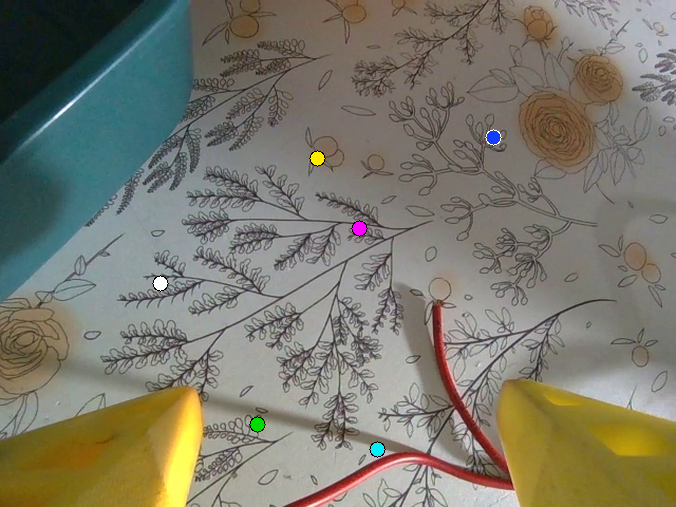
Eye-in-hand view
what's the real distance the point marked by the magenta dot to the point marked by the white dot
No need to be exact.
72 millimetres
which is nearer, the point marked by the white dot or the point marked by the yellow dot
The point marked by the white dot
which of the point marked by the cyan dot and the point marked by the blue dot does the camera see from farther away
The point marked by the blue dot
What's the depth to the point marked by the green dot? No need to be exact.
131 millimetres
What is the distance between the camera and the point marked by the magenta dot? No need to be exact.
154 millimetres
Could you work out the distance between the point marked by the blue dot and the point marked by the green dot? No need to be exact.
146 millimetres
